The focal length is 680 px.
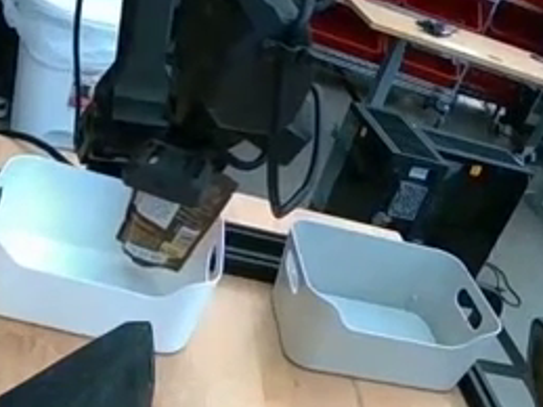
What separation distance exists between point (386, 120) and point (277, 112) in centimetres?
222.7

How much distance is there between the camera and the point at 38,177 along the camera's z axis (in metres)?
0.599

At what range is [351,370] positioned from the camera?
23.86 inches

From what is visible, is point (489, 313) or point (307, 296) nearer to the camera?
point (307, 296)

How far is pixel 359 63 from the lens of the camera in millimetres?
4513

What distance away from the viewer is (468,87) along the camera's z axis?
488.2 cm

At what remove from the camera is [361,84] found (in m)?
4.583

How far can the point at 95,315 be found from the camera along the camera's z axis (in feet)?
1.678

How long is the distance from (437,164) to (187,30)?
78.65 inches

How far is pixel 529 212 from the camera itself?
3.850 metres

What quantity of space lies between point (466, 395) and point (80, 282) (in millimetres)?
380

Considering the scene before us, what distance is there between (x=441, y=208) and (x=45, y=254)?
207.4 cm

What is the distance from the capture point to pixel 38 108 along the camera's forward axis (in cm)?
223.3

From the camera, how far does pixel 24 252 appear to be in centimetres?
60.4

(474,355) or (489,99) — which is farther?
(489,99)

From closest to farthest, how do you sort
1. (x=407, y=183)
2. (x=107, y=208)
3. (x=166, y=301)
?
(x=166, y=301), (x=107, y=208), (x=407, y=183)

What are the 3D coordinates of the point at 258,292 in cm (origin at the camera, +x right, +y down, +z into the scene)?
(-1.3, 9.1, 68.9)

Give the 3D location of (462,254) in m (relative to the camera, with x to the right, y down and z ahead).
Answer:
(0.751, 0.204, 2.671)

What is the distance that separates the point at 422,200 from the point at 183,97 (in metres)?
2.008

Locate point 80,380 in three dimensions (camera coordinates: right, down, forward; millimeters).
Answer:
(-23, 21, 81)

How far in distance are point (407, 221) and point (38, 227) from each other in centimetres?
193.6

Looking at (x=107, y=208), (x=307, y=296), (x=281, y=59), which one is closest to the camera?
(x=281, y=59)

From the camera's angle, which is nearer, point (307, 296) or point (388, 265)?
point (307, 296)
